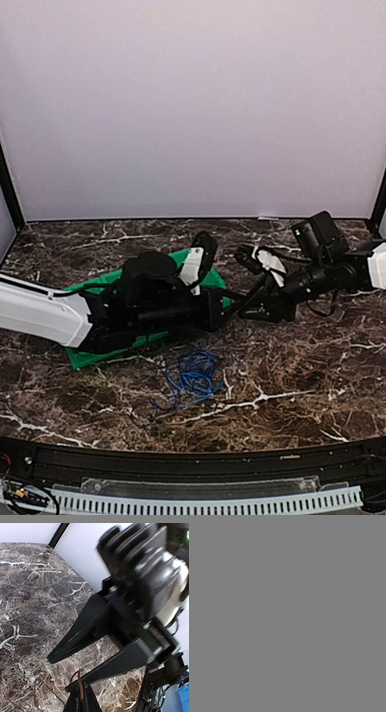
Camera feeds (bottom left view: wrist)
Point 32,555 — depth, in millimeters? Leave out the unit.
437

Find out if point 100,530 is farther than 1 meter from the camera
no

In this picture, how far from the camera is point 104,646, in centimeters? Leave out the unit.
38

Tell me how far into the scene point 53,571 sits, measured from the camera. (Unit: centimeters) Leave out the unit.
46

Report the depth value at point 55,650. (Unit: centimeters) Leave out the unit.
12

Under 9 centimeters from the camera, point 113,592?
no

